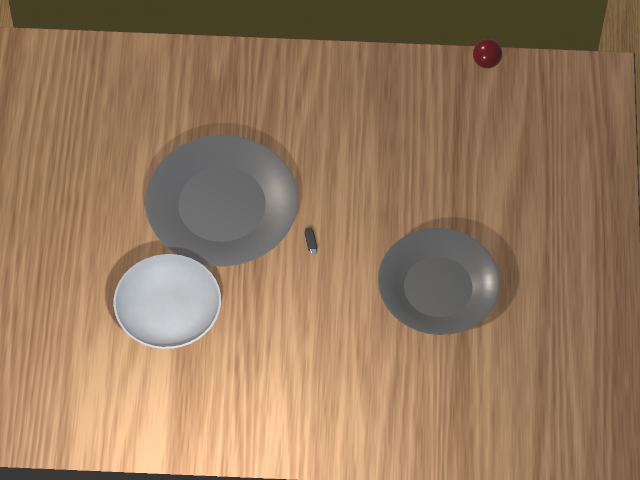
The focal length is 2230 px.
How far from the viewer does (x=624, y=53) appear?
10.708ft

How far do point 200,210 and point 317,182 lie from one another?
17.1 cm

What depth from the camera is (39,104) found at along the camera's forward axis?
3211 millimetres

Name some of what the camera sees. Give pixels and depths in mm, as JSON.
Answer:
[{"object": "plate", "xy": [221, 200], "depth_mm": 3129}, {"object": "bowl", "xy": [167, 301], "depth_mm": 3048}]

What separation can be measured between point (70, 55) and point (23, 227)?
294 mm

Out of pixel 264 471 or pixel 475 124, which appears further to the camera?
pixel 475 124

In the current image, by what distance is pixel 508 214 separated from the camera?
10.257ft

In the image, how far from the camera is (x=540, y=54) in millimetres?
3262

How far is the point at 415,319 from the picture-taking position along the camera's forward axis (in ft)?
9.935

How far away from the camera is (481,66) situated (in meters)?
3.231

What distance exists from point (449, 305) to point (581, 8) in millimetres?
896

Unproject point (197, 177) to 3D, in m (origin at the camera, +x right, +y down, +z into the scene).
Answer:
(-0.173, -0.088, 3.147)

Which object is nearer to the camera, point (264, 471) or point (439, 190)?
point (264, 471)

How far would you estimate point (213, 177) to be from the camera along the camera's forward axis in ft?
10.326

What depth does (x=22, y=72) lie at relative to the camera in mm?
3238

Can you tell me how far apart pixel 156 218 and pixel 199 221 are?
60 millimetres

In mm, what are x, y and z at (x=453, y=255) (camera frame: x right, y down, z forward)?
(184, 21, 3085)
